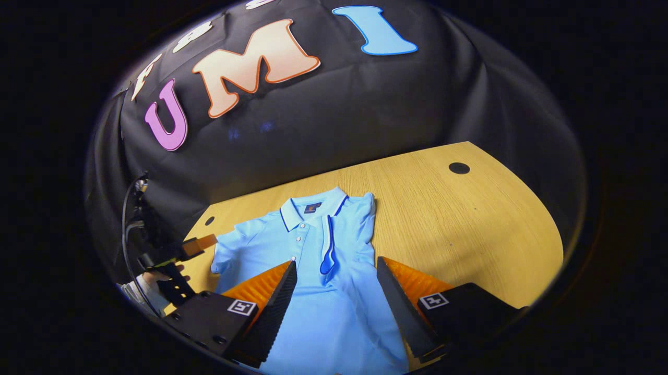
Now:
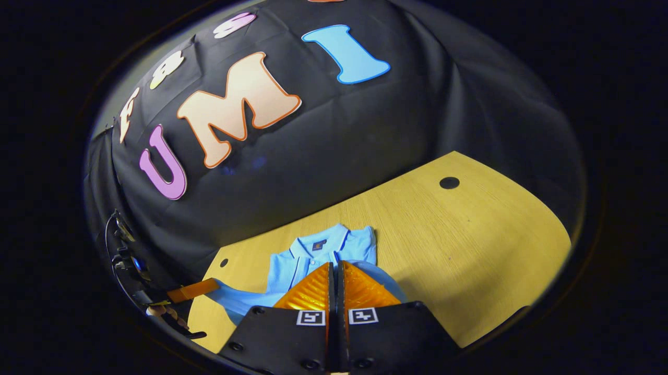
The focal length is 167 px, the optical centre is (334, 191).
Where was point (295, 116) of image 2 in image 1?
[311, 76]
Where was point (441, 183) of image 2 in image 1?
[451, 167]
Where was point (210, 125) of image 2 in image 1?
[222, 78]
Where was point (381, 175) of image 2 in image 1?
[389, 148]
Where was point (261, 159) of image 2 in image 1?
[268, 114]
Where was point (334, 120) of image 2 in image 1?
[351, 84]
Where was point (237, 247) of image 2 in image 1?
[226, 204]
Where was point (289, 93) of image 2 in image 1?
[309, 54]
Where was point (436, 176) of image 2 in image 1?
[446, 159]
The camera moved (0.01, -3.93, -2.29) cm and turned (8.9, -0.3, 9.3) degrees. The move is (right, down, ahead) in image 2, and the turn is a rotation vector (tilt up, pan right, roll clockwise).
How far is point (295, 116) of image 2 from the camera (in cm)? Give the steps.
Match in image 1: (311, 76)
Lens distortion: too large to triangulate
Depth ≈ 38.2 cm
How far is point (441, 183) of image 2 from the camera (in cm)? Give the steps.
Match in image 1: (451, 167)
Lens distortion: too large to triangulate
Depth ≈ 37.4 cm
